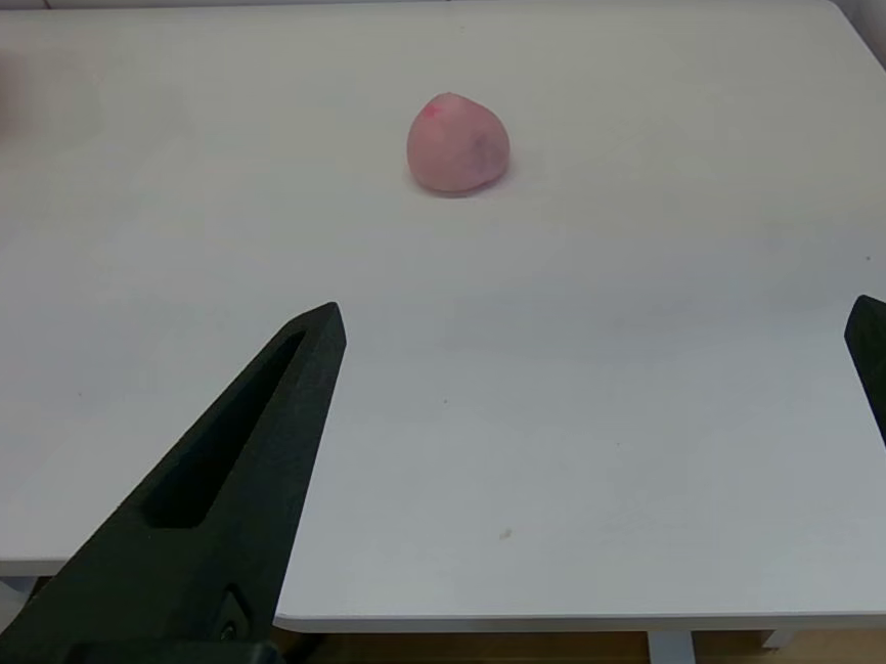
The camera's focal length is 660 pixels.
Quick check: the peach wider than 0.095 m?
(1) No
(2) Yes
(1)
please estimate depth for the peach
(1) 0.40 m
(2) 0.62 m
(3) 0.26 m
(1)
